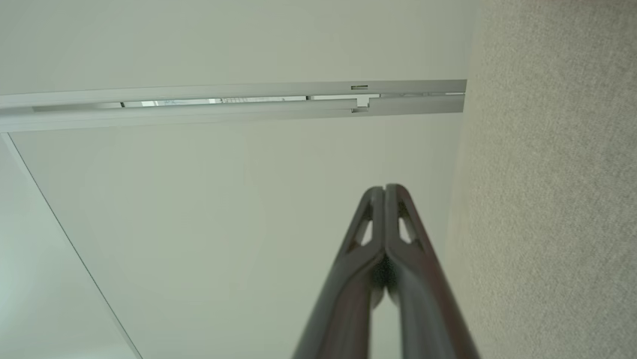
**Which of the point at column 595, row 330 and the point at column 228, row 128 is at the greater distance from the camera?**
the point at column 228, row 128

**Can you tell if the point at column 142, row 98 is more than 30 cm away from the camera? Return a boolean.**
true

**Figure out whether the point at column 591, row 32 or the point at column 283, row 285 is nearer the camera.**
the point at column 591, row 32

**Is the point at column 298, row 245 out past 200 cm from the camera? Return a boolean.**
false

